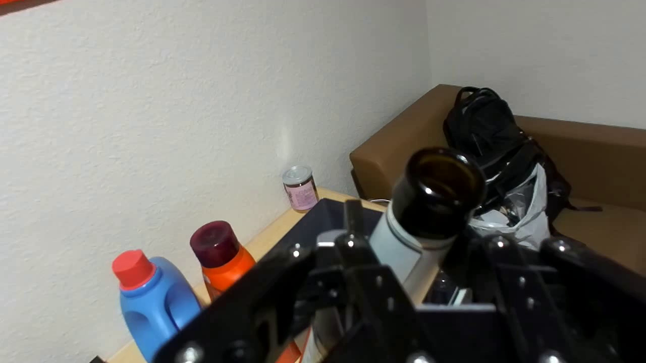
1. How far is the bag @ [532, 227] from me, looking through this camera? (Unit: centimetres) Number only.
91.9
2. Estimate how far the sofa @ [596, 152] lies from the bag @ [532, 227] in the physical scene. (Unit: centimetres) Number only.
51.0
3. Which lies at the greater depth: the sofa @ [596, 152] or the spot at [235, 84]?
sofa @ [596, 152]
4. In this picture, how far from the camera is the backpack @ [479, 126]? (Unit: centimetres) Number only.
118.6
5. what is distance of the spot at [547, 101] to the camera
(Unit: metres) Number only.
1.323
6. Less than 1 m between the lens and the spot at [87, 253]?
yes
